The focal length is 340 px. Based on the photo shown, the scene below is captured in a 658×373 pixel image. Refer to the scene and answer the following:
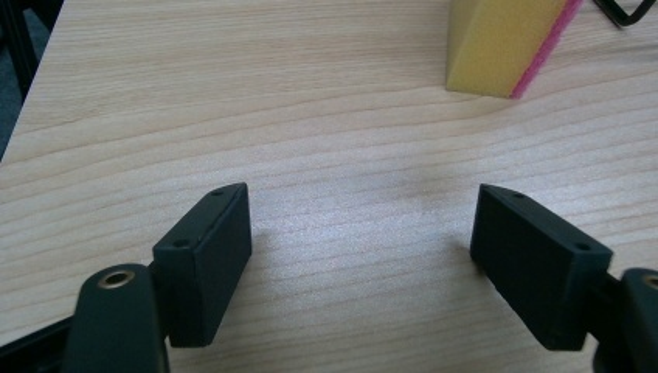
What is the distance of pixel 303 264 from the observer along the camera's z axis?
0.104m

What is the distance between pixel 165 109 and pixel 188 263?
95 mm

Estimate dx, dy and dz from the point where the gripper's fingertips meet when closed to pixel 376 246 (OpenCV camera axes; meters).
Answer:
(0.005, 0.011, -0.006)

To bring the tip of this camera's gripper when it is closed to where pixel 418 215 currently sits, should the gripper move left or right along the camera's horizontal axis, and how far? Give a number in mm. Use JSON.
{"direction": "right", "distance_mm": 20}

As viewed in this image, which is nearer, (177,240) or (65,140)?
(177,240)

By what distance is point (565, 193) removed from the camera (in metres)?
0.116

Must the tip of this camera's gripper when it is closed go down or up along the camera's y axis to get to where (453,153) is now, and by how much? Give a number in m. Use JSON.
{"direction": "up", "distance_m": 0.020}

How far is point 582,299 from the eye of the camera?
6.3 cm

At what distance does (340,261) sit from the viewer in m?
0.105

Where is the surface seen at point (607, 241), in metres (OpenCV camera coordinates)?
(0.090, 0.018, 0.108)

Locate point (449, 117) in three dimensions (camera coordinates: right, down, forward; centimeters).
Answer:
(4.7, -2.7, 13.2)

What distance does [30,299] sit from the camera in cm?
9.9

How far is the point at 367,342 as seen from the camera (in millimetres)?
94

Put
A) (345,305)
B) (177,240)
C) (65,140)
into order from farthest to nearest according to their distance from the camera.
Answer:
(65,140)
(345,305)
(177,240)

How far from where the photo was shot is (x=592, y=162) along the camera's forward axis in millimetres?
122

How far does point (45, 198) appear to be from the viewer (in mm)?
115

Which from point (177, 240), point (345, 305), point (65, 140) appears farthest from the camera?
point (65, 140)

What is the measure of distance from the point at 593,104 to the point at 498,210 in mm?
95

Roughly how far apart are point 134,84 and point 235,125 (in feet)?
0.167

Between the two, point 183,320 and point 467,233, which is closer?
point 183,320

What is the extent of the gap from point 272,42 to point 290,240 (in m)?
0.096

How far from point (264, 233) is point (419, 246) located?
0.050 meters

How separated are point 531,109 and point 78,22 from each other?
21.0 cm

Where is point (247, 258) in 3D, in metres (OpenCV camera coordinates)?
(-0.024, 0.021, 0.100)

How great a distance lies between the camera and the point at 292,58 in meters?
0.149

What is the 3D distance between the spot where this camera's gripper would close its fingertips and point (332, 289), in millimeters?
28

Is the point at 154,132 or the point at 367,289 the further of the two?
the point at 154,132
